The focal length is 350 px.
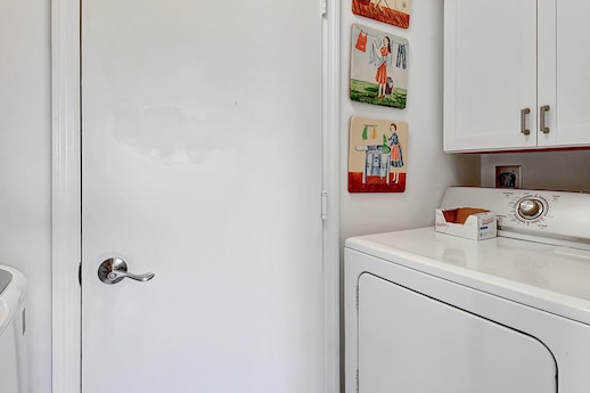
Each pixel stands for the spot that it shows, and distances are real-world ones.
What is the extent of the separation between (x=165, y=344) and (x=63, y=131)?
29.9 inches

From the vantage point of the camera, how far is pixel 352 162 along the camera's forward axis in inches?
59.7

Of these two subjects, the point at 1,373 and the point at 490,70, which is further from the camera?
the point at 490,70

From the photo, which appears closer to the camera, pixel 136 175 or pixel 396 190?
pixel 136 175

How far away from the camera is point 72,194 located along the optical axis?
105cm

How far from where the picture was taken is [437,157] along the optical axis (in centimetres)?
177

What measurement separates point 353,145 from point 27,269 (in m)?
1.23

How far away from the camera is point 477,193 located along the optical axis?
1.60 meters

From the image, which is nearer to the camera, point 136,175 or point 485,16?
point 136,175

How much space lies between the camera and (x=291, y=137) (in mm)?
1394

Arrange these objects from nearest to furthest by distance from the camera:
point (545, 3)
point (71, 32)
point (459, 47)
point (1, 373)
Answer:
point (1, 373)
point (71, 32)
point (545, 3)
point (459, 47)

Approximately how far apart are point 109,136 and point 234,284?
67cm

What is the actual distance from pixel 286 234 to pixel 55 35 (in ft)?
3.30

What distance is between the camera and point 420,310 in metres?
1.05

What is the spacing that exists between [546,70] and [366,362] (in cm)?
126

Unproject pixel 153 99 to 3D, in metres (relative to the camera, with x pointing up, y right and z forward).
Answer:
(0.32, -0.47, 1.15)

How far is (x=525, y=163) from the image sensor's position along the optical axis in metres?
1.69

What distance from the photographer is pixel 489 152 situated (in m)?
1.68

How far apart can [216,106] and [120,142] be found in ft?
1.14

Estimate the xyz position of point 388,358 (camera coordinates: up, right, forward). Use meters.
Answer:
(-0.53, 0.31, 1.17)

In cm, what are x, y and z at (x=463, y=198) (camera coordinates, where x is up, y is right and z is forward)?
(-1, 80, 167)

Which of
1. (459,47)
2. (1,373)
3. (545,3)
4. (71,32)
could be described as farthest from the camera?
(459,47)

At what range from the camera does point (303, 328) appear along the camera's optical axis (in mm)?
1457
